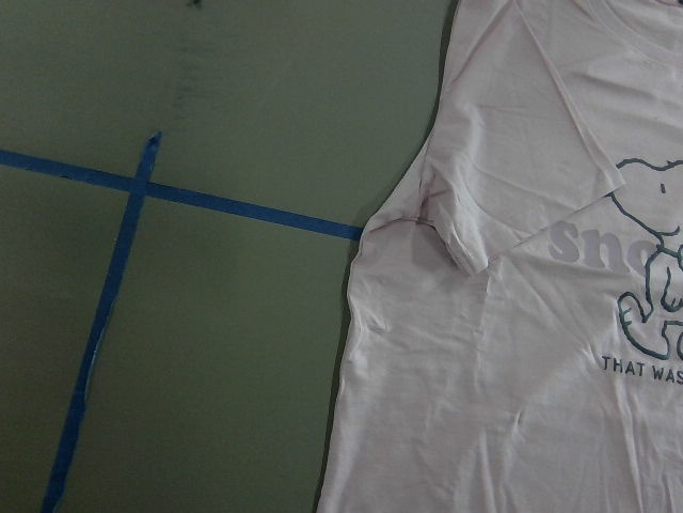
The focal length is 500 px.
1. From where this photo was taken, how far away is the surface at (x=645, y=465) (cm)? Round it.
About 36 cm from the camera.
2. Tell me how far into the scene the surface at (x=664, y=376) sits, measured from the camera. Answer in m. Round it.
That's 0.38 m.
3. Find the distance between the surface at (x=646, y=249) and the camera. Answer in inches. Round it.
Its depth is about 16 in.
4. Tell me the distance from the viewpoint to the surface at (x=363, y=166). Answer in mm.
Looks like 370 mm.
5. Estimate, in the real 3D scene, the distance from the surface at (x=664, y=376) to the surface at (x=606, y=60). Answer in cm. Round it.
About 27 cm apart.
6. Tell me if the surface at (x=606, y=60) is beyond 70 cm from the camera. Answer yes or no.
No
